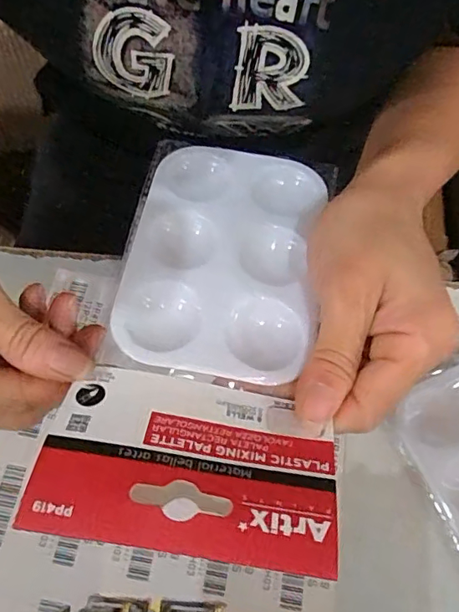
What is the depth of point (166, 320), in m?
0.203
